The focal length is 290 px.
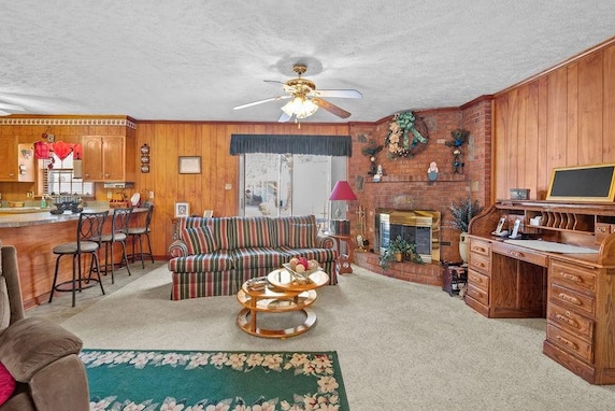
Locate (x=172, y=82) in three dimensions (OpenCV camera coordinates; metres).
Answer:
(-1.63, -1.48, 3.41)

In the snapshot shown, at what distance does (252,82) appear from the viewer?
133 inches

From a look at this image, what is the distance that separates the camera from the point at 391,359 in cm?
227

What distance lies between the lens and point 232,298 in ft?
11.3

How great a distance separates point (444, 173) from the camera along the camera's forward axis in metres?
4.47

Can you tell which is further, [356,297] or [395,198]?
[395,198]

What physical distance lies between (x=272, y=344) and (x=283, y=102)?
3.18 meters

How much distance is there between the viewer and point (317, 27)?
2.23 meters

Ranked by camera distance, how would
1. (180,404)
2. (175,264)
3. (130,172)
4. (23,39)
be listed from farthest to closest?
(130,172) > (175,264) > (23,39) > (180,404)

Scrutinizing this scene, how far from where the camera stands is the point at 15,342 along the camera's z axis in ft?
4.00

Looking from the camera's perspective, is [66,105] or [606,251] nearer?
[606,251]

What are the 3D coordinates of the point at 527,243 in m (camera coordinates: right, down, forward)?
(2.08, 0.36, 2.85)

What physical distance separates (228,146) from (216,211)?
1237 mm

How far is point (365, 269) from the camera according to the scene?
4.89 meters

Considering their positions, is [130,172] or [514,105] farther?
[130,172]

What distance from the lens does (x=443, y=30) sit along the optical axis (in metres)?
2.30

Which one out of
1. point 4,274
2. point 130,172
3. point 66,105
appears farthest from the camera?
point 130,172

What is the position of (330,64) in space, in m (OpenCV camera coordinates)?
(0.22, -1.41, 2.87)

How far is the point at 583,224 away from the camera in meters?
2.69

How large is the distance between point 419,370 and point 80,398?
2019 mm

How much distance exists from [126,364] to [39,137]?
16.4 feet

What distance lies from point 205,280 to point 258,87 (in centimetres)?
242

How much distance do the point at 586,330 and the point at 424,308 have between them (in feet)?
4.54
